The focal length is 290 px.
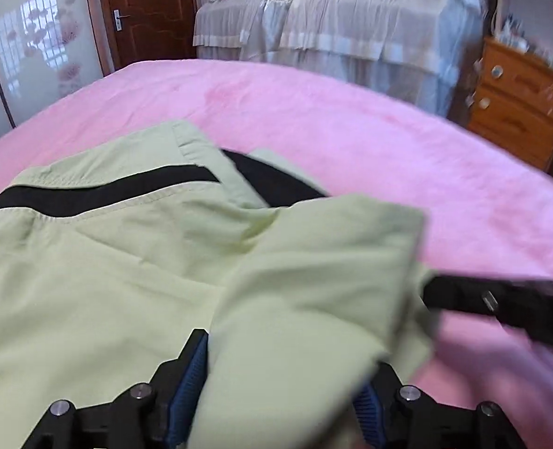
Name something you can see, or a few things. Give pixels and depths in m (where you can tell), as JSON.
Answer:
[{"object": "pink bed", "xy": [413, 157], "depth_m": 0.294}, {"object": "white lace cover", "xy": [344, 26]}, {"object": "brown door", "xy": [146, 3]}, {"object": "wooden dresser", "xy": [521, 102]}, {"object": "light green garment", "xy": [123, 274], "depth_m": 0.146}]

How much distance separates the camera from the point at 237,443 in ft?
0.22

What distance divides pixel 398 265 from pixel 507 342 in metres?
0.12

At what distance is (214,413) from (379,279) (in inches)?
3.13

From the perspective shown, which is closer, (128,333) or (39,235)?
(128,333)

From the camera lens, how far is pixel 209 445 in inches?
2.66

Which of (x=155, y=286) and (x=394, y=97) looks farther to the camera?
(x=394, y=97)

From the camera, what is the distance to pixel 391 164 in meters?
0.28

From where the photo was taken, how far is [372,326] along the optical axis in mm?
101

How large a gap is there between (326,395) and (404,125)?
385 millimetres

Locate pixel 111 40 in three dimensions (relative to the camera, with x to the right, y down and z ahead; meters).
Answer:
(-1.367, -1.633, 1.797)

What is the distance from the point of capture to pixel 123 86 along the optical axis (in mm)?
748

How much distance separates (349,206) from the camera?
0.428ft

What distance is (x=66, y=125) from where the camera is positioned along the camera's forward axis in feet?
1.86

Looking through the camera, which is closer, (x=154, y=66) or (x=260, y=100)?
(x=260, y=100)

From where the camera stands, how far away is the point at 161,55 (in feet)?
7.39

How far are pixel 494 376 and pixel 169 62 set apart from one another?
115.1cm

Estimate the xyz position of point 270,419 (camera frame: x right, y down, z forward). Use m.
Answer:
(-0.002, 0.059, 0.073)
